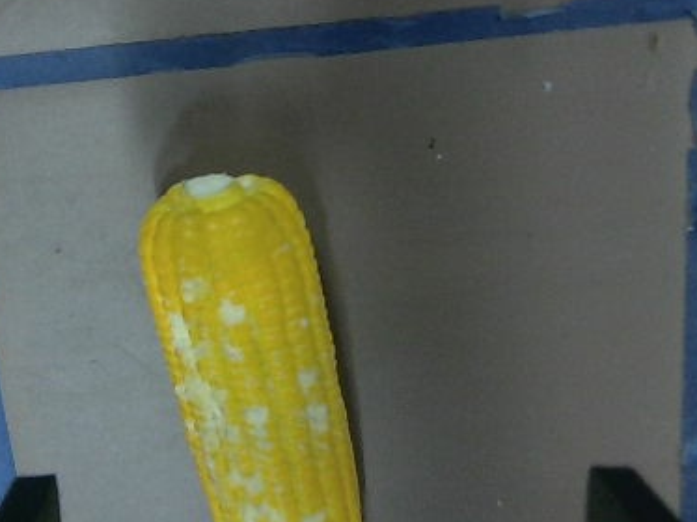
Question: Along the approach vector, what's the offset from the TCP to the corn at x=256, y=403?
Answer: about 75 mm

Question: I need to line up with the corn at x=256, y=403. How far sideways?
Answer: left by 11 mm

